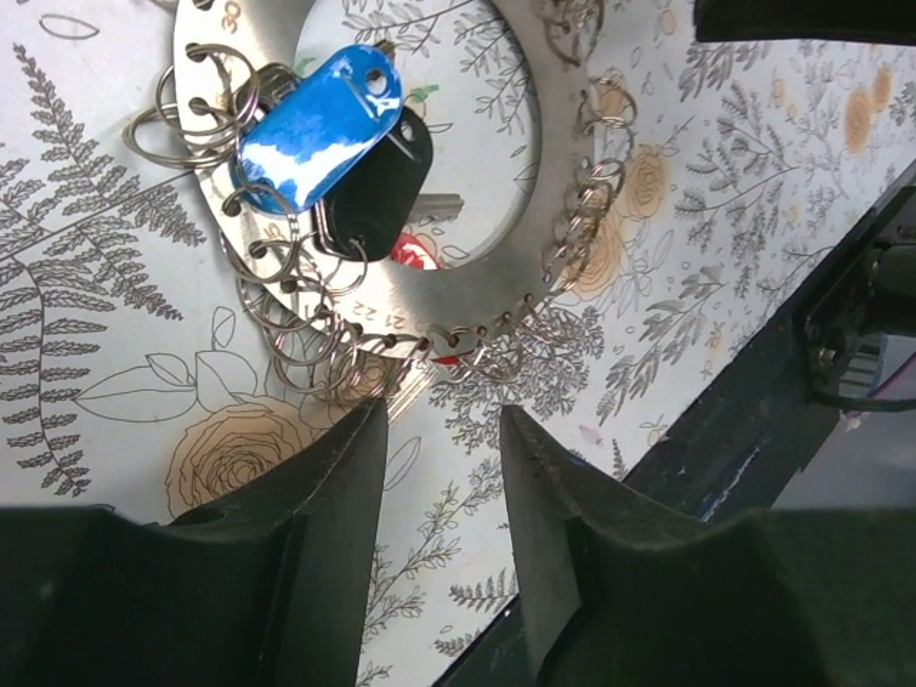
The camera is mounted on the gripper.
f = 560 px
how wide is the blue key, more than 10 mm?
Yes

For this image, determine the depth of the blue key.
136 mm

